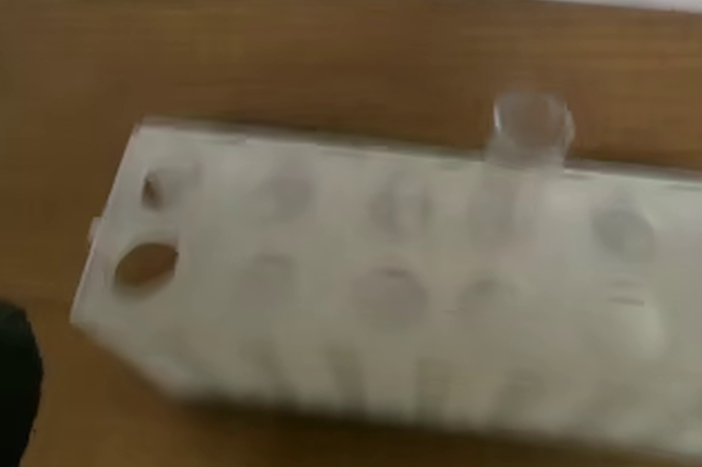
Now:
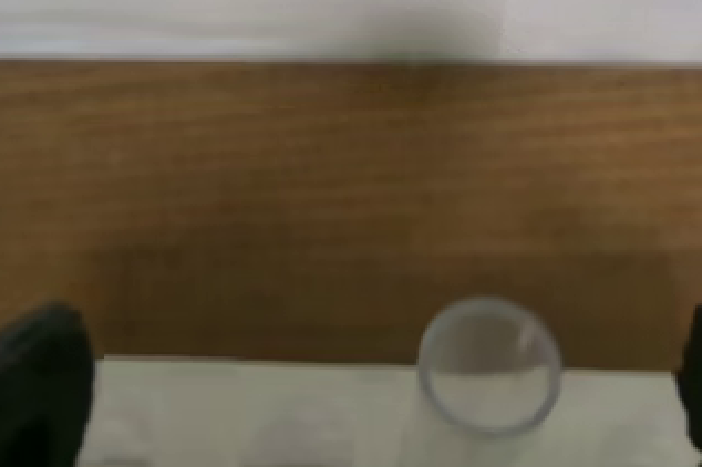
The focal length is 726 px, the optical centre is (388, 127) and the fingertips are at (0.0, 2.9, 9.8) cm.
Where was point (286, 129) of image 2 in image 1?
[371, 36]
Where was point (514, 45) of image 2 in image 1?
out of view
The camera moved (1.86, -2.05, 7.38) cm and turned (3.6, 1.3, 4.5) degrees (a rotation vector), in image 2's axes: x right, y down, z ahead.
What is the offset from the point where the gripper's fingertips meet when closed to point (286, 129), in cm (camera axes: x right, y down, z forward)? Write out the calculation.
In image 1: (371, 36)
Lens distortion: small
Without the rotation = (371, 36) rotated by (-3.6, -1.3, -4.5) degrees = (349, 84)
Parallax in x = 349 - 286 = 63 px
Pixels from centre = 349 - 388 = -39 px
Depth = (focal length * move right - pixels from centre * move ahead) / parallax = (726 * 1.86 - (-39) * 7.38) / 63 = (1350.36 - (-287.82)) / 63 = 1638.18 / 63 = 26.0 cm
Right of the camera = (x - centre x) * depth / focal length = (286 - 388) * 26.0 / 726 = -3.7 cm
Down from the camera = (y - centre y) * depth / focal length = (129 - 127) * 26.0 / 726 = 0.1 cm
Offset = (right, down, depth) - fingertips = (-3.7, 0.1, 26.0) - (0.0, 2.9, 9.8) = (-3.7, -2.8, 16.2) cm
Between the fingers? no
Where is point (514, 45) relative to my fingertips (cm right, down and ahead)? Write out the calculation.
In image 1: out of view, so can't triangulate
Depth ~ 27.1 cm
Right of the camera = (x - centre x) * depth / focal length = (514 - 388) * 27.1 / 726 = 4.7 cm
Down from the camera = (y - centre y) * depth / focal length = (45 - 127) * 27.1 / 726 = -3.1 cm
Offset = (right, down, depth) - fingertips = (4.7, -3.1, 27.1) - (0.0, 2.9, 9.8) = (4.7, -6.0, 17.3) cm
Between the fingers? no
